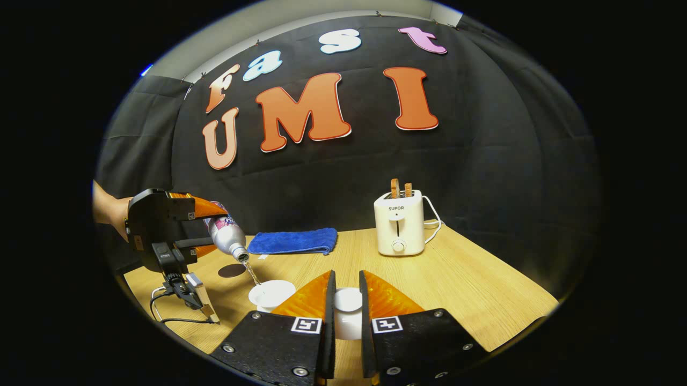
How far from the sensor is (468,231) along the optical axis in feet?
1.627

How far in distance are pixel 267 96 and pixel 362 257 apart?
695 millimetres

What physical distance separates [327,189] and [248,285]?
405 millimetres

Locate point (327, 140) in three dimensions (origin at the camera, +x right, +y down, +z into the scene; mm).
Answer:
(-55, -209, 517)

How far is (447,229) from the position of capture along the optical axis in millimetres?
446

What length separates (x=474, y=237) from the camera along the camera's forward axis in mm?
487

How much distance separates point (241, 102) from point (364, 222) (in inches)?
29.24

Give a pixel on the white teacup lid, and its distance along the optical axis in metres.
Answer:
(347, 307), 0.095 metres

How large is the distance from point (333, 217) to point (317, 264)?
237 millimetres

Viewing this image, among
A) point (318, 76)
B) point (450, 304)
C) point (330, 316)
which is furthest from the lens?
point (318, 76)

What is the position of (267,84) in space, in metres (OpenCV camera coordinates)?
(-0.304, -0.509, 0.480)

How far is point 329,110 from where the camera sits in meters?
0.487

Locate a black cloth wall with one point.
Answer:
[510, 176]

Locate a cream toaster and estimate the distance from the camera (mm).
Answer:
(398,223), 348 mm

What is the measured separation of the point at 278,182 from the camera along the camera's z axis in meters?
0.579

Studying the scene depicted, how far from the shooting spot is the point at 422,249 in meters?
0.349

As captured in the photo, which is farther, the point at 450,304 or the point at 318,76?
the point at 318,76

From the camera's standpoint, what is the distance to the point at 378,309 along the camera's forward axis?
8.4cm

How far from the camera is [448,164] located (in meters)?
0.476

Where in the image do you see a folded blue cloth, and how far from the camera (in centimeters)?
(292, 240), 52.1 centimeters
